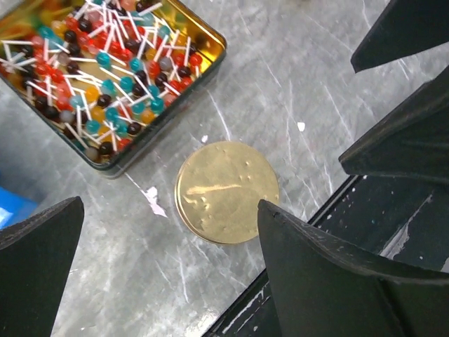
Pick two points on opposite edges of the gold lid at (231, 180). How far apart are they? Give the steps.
True size ≈ 8.4 cm
Endpoints: (197, 234), (252, 148)
Size in the image = √((252 - 197)² + (234 - 148)²) = 102 px
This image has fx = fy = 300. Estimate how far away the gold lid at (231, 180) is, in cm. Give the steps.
Distance from the camera = focal length × true size / size in the image = 300 × 8.4 / 102 = 24.7 cm
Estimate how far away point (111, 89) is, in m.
0.310
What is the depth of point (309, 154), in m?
0.321
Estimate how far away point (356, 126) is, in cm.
33.1
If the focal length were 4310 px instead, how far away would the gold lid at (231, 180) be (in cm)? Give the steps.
Distance from the camera = focal length × true size / size in the image = 4310 × 8.4 / 102 = 354.9 cm
